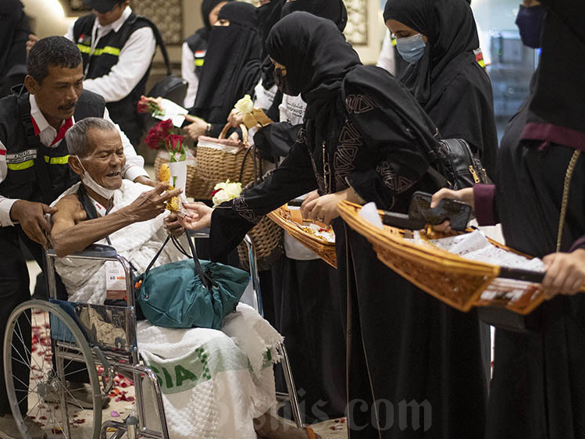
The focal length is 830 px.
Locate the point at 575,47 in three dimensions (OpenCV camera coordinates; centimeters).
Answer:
(62, -38, 182)

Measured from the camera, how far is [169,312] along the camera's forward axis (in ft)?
9.00

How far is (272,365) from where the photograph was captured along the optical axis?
2.85 m

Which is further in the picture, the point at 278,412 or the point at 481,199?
the point at 278,412

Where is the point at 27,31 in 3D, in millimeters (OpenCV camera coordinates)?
(-2029, -1440, 6393)

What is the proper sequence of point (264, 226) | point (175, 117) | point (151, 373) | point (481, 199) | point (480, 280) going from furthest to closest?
1. point (175, 117)
2. point (264, 226)
3. point (151, 373)
4. point (481, 199)
5. point (480, 280)

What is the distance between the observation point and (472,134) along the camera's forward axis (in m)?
2.78

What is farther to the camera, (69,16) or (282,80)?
(69,16)

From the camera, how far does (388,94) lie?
230cm

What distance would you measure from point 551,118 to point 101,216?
1725 mm

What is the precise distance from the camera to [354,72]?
7.75ft

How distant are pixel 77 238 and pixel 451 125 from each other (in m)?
1.32

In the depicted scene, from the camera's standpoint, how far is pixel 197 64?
6.04m

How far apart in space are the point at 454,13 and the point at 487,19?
819cm

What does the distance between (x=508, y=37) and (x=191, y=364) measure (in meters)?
9.18

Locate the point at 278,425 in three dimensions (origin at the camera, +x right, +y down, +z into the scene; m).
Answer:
(-0.05, 0.75, 3.04)

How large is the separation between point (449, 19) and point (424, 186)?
2.58ft

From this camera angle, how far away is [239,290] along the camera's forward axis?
2.86 metres

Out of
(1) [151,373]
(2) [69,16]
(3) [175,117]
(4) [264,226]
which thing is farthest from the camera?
(2) [69,16]

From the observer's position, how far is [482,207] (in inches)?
82.5

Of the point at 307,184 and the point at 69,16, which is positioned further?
the point at 69,16

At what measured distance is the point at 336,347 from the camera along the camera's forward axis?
3513mm

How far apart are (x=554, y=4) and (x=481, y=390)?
1145mm
